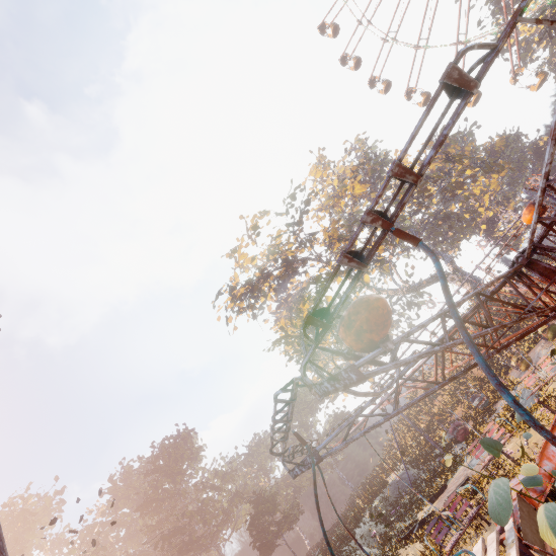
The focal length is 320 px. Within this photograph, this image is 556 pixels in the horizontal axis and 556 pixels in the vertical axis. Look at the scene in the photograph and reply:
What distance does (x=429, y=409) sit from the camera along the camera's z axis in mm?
34339

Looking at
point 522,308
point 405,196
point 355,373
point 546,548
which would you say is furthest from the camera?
point 546,548

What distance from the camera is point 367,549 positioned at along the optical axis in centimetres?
1642

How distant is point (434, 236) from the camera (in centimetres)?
5786

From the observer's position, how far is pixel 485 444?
458 centimetres

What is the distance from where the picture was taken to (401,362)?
2.87 meters

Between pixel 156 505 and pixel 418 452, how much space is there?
42.7 meters

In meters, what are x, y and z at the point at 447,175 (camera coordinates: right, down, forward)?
(18.86, -11.45, 36.92)

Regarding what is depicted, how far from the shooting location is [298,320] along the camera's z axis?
6248cm

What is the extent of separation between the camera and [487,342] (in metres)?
27.5

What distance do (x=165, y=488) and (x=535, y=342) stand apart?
53.1m

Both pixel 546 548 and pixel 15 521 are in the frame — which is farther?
pixel 15 521

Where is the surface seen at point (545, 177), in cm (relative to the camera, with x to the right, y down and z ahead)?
(235, -88, 294)

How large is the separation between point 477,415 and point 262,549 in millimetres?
29117

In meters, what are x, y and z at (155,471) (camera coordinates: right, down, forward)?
(-18.40, 28.97, 47.89)

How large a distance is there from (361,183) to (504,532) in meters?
44.7

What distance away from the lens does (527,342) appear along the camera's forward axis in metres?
25.1

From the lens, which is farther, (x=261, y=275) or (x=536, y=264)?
(x=261, y=275)

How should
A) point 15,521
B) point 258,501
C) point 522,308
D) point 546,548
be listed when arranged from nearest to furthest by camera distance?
point 522,308 < point 546,548 < point 258,501 < point 15,521

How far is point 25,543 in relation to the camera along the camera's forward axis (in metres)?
46.3

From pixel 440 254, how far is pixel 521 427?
32704mm

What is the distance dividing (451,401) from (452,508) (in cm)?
2847

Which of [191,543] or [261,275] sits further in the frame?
[191,543]
